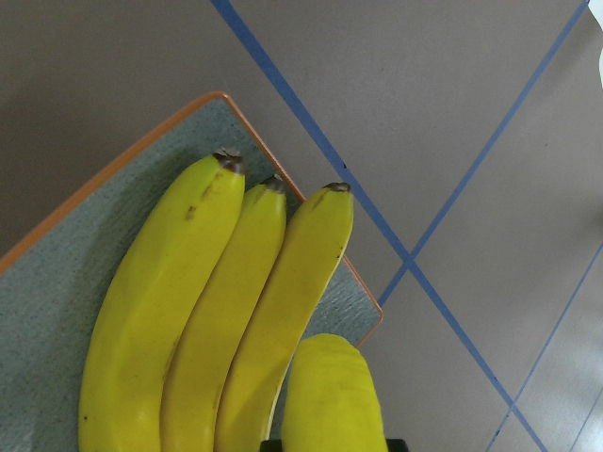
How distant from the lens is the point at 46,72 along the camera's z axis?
22.2 cm

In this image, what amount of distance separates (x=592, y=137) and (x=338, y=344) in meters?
0.619

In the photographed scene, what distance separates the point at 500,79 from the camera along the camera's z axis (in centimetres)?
45.4

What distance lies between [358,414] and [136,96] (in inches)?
8.14

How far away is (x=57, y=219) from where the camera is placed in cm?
18.7

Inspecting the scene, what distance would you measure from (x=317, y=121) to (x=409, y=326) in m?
0.248

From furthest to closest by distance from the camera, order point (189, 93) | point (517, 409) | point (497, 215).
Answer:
point (517, 409) → point (497, 215) → point (189, 93)

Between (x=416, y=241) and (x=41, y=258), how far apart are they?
0.334m

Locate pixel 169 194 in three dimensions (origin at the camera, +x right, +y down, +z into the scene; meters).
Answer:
(-0.062, -0.016, 0.205)

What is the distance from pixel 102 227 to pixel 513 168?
0.463m

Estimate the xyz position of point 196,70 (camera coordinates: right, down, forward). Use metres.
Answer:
(-0.064, -0.096, 0.267)

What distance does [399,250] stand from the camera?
0.424m

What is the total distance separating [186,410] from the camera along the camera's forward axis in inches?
8.84

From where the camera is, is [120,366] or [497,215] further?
[497,215]

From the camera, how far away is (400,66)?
0.367 meters

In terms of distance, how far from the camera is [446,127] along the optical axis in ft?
1.376

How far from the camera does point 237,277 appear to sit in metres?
0.222

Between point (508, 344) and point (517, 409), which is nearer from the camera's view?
point (508, 344)

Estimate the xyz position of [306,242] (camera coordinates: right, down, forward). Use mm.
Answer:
(3, 8, 235)

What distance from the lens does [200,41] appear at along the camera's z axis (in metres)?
0.264

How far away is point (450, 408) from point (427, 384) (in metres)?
0.080

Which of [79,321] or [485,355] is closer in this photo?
[79,321]

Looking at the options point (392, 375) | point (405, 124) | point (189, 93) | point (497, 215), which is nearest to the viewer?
point (189, 93)
